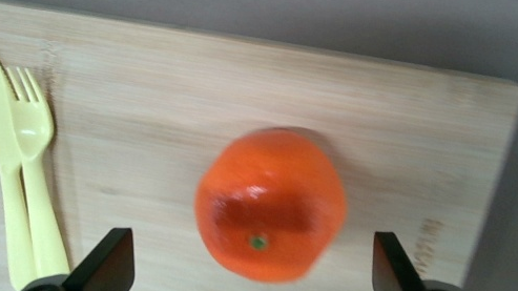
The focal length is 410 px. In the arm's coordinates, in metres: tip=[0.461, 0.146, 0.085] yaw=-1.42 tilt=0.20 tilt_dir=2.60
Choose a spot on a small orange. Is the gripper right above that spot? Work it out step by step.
Small orange: at (270, 203)
Going straight down, the gripper lands at: (263, 224)
Offset right in the image ≈ 0.003 m
Offset up in the image ≈ 0.010 m
Image right, in the arm's axes = (cos(yaw), sin(yaw)) = (cos(-1.42), sin(-1.42)) = (0.150, -0.989)
Image up, in the arm's axes = (-sin(yaw), cos(yaw)) = (0.989, 0.150)
Move = offset right × image right + offset up × image up = 0.003 × (0.150, -0.989) + 0.010 × (0.989, 0.150) = (0.010, -0.001) m
New position = tip + move = (0.461, 0.146) + (0.010, -0.001) = (0.471, 0.145) m
Distance to move = √(0.010² + (-0.001)²) = 0.010 m
Lined up (within 0.02 m)? 0.010 < 0.02, so yes
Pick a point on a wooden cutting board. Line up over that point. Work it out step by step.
Wooden cutting board: at (148, 100)
Going straight down, the gripper lands at: (263, 224)
Offset right in the image ≈ -0.074 m
Offset up in the image ≈ 0.045 m
Image right, in the arm's axes = (cos(yaw), sin(yaw)) = (cos(-1.42), sin(-1.42)) = (0.150, -0.989)
Image up, in the arm's axes = (-sin(yaw), cos(yaw)) = (0.989, 0.150)
Move = offset right × image right + offset up × image up = -0.074 × (0.150, -0.989) + 0.045 × (0.989, 0.150) = (0.033, 0.080) m
New position = tip + move = (0.461, 0.146) + (0.033, 0.080) = (0.494, 0.226) m
Distance to move = √(0.033² + 0.080²) = 0.087 m
Already lined up (within 0.02 m)? 0.087 ≥ 0.02, so no
